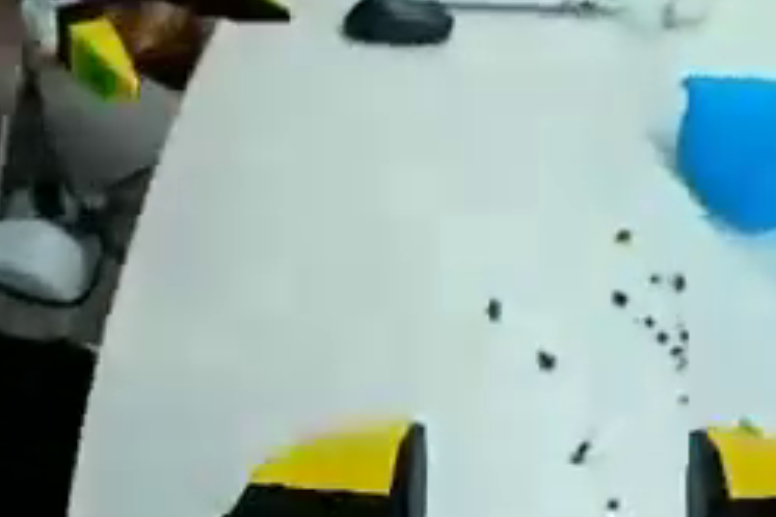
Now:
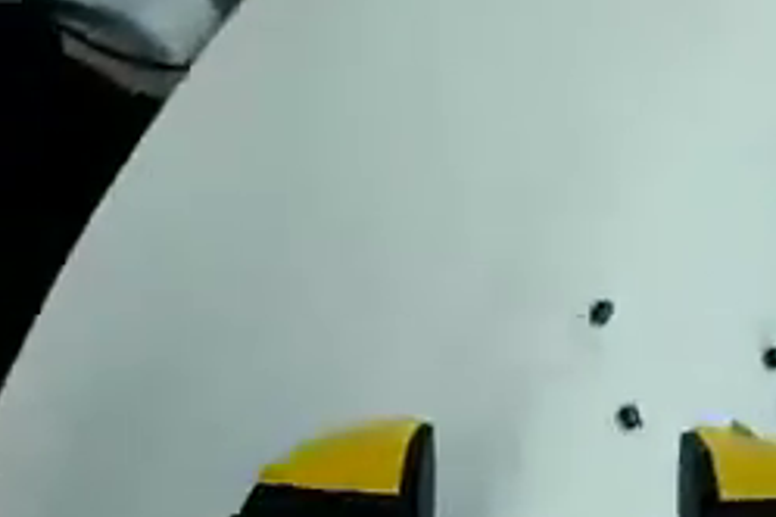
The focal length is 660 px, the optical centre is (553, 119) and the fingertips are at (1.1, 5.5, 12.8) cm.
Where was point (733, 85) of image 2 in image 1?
[512, 166]
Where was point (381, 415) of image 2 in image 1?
[366, 421]
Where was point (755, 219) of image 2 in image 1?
[566, 242]
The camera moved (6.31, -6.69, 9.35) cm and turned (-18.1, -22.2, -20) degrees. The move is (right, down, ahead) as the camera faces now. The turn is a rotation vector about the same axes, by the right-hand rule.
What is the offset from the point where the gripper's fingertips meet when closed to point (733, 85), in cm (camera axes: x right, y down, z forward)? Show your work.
Same point in image 1: (512, 166)
Lens distortion: small
With the camera's turn undone = (512, 166) rotated by (18.1, 22.2, 20) degrees = (799, -18)
Parallax in y = -18 − 85 = -103 px
Pixels from centre = -18 − 119 = -137 px
Depth = (focal length × move down − pixels from centre × move ahead) ÷ parallax = (660 × (-6.69) − (-137) × 9.35) ÷ (-103) = (-4415.4 − (-1280.95)) ÷ (-103) = -3134.45 ÷ (-103) = 30.4 cm
Right of the camera ≈ 8.6 cm
Down from the camera ≈ -1.6 cm
Offset = (right, down, depth) − fingertips = (8.6, -1.6, 30.4) − (1.1, 5.5, 12.8) = (7.5, -7.1, 17.6) cm
Between the fingers? no
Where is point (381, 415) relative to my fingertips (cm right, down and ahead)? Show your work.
Same point in image 1: (366, 421)
Lens distortion: large, but it mostly cancels out here
With the camera's turn undone = (366, 421) rotated by (18.1, 22.2, 20) degrees = (581, 158)
Parallax in y = 158 − 415 = -257 px
Pixels from centre = 158 − 119 = 39 px
Depth = (focal length × move down − pixels from centre × move ahead) ÷ parallax = (660 × (-6.69) − 39 × 9.35) ÷ (-257) = (-4415.4 − 364.65) ÷ (-257) = -4780.05 ÷ (-257) = 18.6 cm
Right of the camera ≈ -5.3 cm
Down from the camera ≈ 9.2 cm
Offset = (right, down, depth) − fingertips = (-5.3, 9.2, 18.6) − (1.1, 5.5, 12.8) = (-6.4, 3.7, 5.8) cm
Between the fingers? no
